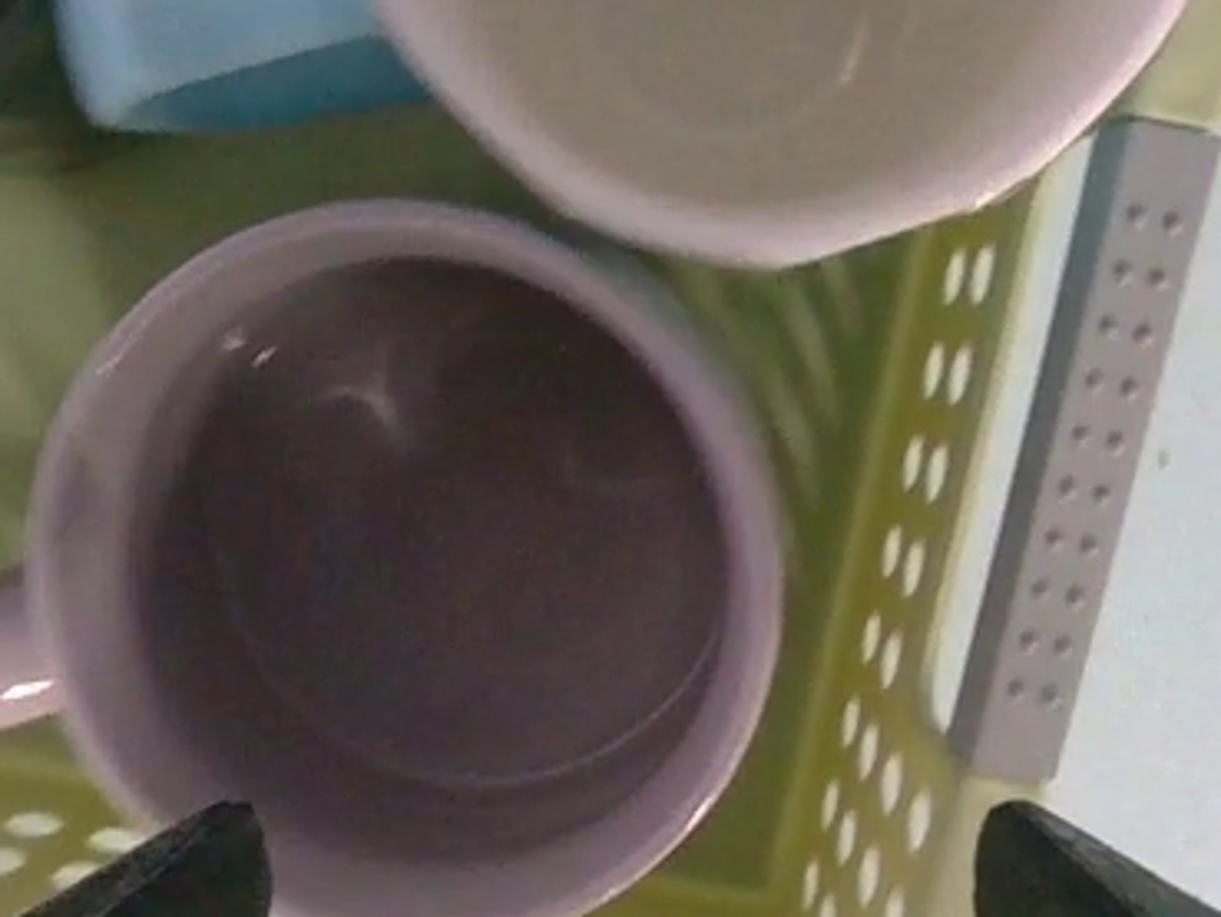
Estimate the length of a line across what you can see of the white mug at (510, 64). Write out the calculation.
Real size ≈ 10.7 cm
Edges: (67, 64), (1146, 64)
Size in pixels = 1146 - 67 = 1079 px
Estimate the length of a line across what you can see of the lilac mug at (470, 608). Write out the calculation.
Real size ≈ 9.0 cm
Edges: (59, 419), (753, 739)
Size in pixels = sqrt((753 - 59)^2 + (739 - 419)^2) = 764 px
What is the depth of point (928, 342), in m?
0.227
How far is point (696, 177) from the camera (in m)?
0.141
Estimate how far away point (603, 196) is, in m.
0.135
